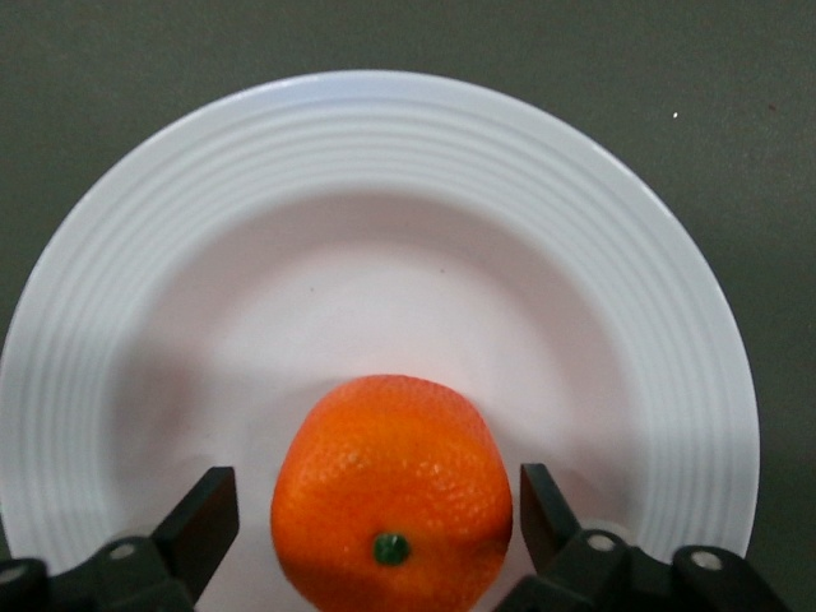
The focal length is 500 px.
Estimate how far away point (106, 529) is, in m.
0.151
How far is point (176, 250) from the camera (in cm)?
14.7
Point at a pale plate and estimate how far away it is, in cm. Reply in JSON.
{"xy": [384, 128], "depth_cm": 14.2}
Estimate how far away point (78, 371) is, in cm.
14.7
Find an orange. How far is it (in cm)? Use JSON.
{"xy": [392, 499], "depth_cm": 12.1}
